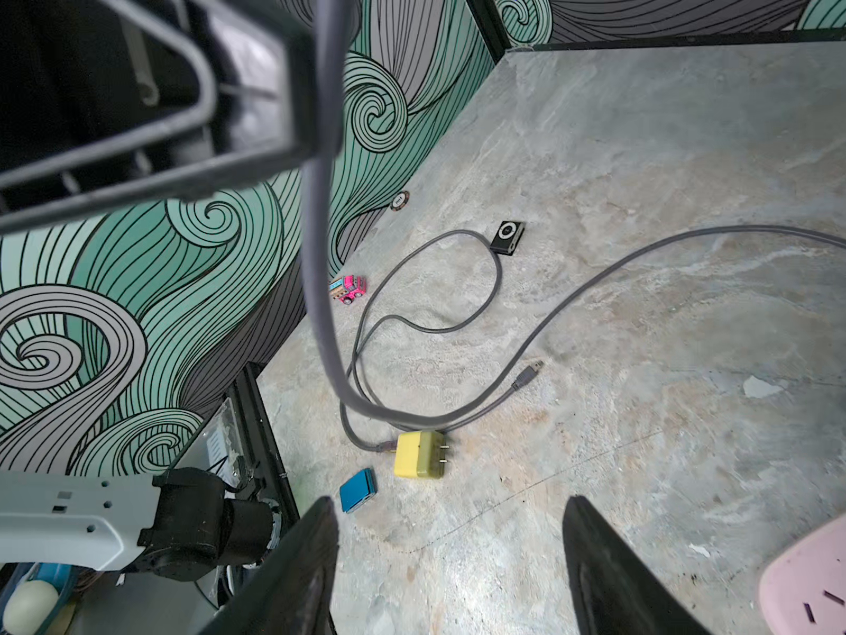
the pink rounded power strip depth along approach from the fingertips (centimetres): 4.2
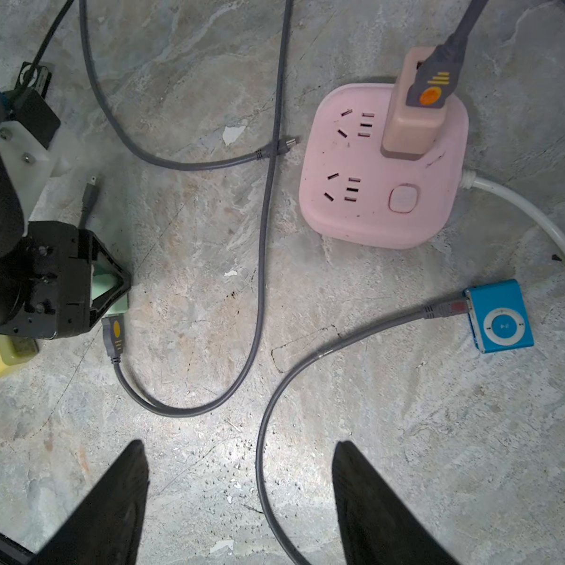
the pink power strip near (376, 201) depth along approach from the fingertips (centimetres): 15.1
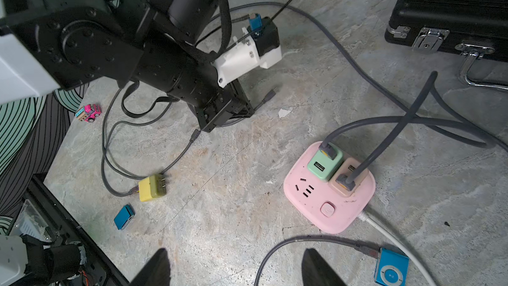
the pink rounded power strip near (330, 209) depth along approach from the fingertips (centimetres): 14.9
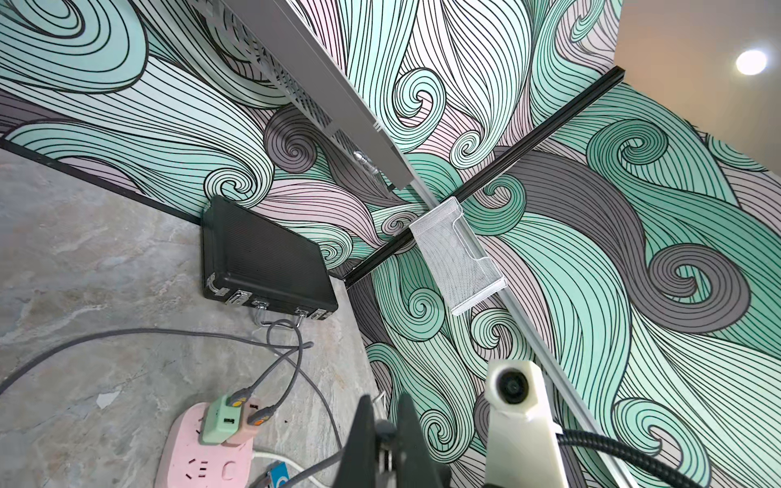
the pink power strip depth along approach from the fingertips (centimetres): 11.5
